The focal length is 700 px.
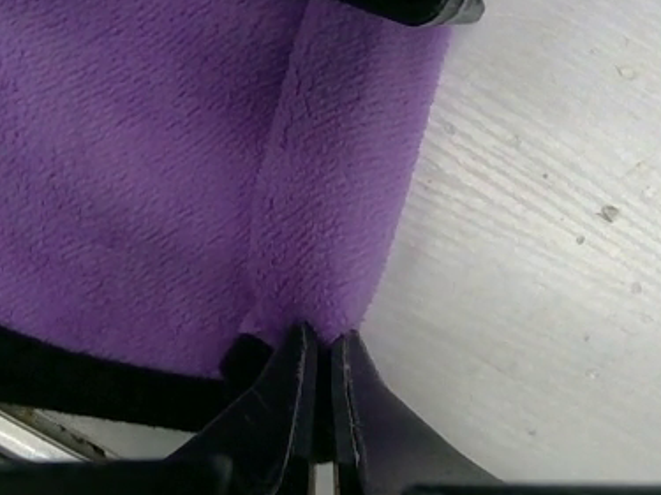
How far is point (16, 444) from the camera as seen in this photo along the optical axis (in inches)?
6.88

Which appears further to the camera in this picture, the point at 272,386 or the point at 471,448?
the point at 471,448

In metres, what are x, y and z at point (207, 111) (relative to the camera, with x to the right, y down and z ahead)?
(-0.029, -0.032, 0.165)

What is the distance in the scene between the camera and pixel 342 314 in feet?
0.480

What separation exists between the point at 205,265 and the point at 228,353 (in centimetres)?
2.1

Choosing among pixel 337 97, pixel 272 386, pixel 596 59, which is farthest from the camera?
pixel 596 59

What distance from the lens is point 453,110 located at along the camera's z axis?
17.4cm

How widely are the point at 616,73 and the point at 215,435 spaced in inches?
5.43

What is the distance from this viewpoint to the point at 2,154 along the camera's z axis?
0.168 meters

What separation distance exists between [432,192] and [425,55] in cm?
3.4

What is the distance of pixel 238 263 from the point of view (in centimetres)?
16.1

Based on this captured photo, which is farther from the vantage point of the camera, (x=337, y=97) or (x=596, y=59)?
(x=596, y=59)

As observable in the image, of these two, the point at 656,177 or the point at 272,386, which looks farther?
the point at 656,177

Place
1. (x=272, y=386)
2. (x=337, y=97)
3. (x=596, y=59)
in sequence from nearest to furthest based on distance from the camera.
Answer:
(x=272, y=386)
(x=337, y=97)
(x=596, y=59)

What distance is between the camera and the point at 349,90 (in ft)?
0.499

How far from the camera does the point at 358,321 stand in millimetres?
150

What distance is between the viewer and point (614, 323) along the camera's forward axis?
0.171 m

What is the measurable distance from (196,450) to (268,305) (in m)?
0.068

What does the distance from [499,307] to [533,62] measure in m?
0.062

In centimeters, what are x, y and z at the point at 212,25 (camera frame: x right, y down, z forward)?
(-2.8, -5.3, 16.5)

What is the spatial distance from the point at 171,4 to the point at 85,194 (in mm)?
50

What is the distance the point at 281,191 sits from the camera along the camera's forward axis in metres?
0.154

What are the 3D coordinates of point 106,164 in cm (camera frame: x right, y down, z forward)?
(-5.3, -2.0, 16.6)
